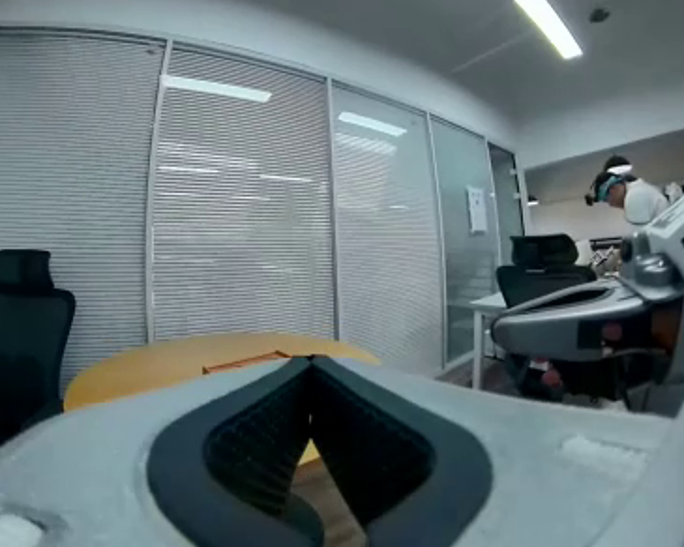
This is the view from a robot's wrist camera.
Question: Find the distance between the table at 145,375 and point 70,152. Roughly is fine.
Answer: 116 centimetres

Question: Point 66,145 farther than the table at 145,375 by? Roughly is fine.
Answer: 14 centimetres

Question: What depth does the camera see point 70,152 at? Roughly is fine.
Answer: 95 centimetres

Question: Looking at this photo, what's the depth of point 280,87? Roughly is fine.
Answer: 156 centimetres

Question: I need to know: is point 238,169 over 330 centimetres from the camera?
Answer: No

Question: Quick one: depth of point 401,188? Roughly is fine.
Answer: 217 centimetres

